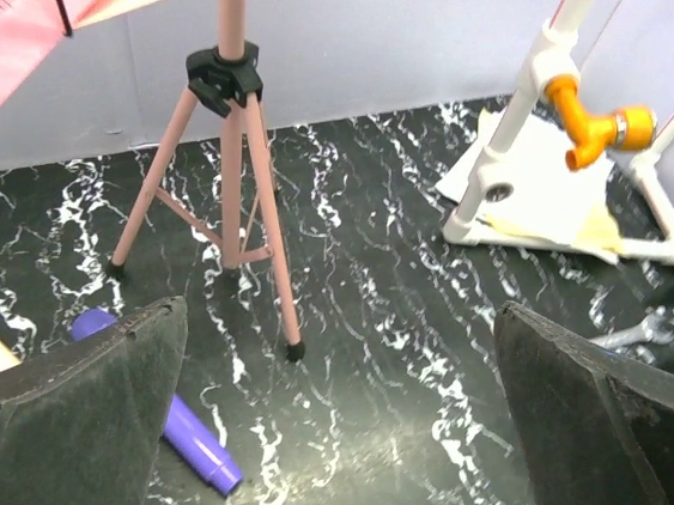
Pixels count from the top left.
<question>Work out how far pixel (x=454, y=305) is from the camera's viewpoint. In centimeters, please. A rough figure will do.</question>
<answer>67</answer>
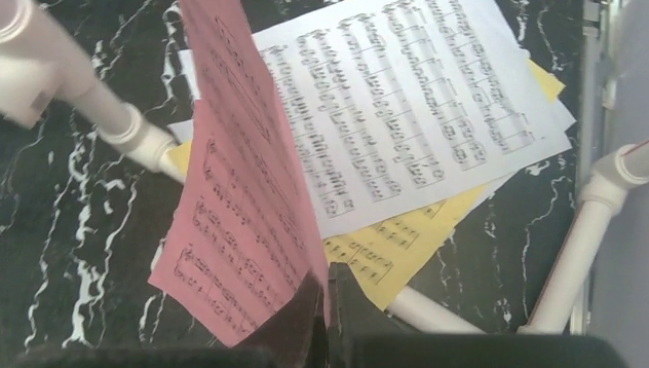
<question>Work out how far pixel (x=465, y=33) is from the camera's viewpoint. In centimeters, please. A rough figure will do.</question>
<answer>42</answer>
